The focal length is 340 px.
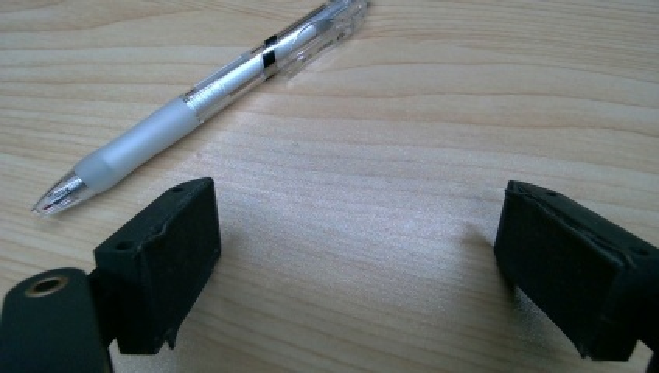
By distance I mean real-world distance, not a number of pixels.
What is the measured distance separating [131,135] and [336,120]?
0.068 m

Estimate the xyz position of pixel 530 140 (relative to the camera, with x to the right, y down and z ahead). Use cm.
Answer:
(7.1, -1.6, 11.8)

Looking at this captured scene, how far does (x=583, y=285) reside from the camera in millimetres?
62

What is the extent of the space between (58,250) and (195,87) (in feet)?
0.215

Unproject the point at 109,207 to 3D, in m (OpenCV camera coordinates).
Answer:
(-0.069, 0.007, 0.106)

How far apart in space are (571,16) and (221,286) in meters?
0.180

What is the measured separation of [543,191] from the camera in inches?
3.15

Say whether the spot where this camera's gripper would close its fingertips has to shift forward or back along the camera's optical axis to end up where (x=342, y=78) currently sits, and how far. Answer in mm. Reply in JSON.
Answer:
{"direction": "forward", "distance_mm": 19}

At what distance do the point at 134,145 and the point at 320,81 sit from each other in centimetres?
6.9

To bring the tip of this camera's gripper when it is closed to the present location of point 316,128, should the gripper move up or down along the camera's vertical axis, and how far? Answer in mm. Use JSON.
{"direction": "up", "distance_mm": 27}

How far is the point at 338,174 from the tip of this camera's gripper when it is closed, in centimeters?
1.2

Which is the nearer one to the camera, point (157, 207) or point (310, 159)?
point (157, 207)

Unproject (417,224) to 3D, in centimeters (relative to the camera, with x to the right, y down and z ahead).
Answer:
(2.7, 1.2, 10.4)

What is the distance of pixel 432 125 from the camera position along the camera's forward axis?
12.1cm

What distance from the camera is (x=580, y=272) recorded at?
0.063 meters

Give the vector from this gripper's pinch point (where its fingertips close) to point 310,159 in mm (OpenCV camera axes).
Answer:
(-15, -16, 2)

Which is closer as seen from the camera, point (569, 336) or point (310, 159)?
point (569, 336)

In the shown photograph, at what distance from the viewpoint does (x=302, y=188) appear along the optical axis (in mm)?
109

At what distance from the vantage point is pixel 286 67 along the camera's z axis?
0.129 meters

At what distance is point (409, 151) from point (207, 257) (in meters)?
0.072

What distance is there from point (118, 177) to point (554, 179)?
14.1cm

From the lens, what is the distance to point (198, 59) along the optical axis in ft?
0.444

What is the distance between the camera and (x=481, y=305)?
3.67 inches

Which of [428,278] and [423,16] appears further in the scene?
[423,16]

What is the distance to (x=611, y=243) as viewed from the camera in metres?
0.060

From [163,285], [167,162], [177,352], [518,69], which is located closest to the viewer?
[163,285]

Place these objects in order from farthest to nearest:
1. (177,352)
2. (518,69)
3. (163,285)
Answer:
(518,69) → (177,352) → (163,285)
